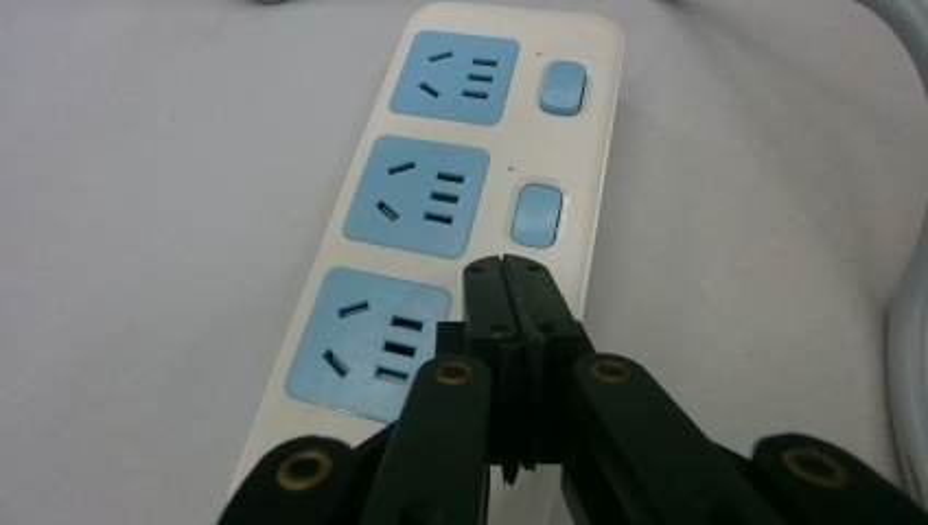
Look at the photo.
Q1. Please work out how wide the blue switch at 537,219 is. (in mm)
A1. 11 mm

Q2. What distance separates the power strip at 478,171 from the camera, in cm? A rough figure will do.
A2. 13 cm

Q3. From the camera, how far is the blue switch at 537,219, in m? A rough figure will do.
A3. 0.13 m

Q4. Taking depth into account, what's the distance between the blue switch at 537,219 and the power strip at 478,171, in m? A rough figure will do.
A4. 0.02 m

